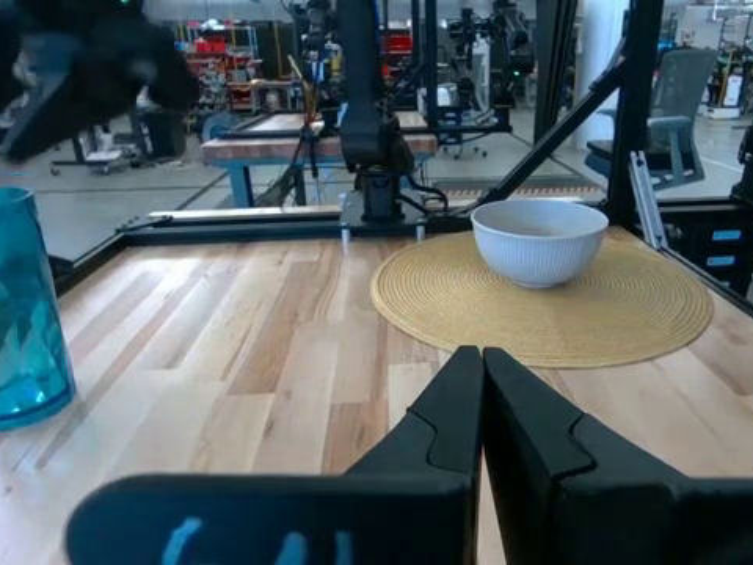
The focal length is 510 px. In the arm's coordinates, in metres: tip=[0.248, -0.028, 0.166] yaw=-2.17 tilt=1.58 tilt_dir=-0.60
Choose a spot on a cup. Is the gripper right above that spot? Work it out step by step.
Cup: at (3, 363)
Where the gripper would land: below the picture
Offset right in the picture ~ -0.322 m
Offset up in the picture ~ 0.216 m
Picture right, in the arm's axes = (cos(yaw), sin(yaw)) = (cos(-2.17), sin(-2.17)) = (-0.564, -0.826)
Picture up, in the arm's axes = (-sin(yaw), cos(yaw)) = (0.826, -0.564)
Move = offset right * picture right + offset up * picture up = -0.322 * (-0.564, -0.826) + 0.216 * (0.826, -0.564) = (0.360, 0.144) m
New position = tip + move = (0.248, -0.028) + (0.360, 0.144) = (0.608, 0.116) m
Length of the move = sqrt(0.360**2 + 0.144**2) = 0.388 m
Lined up (within 0.02 m)? 0.388 >= 0.02, so no
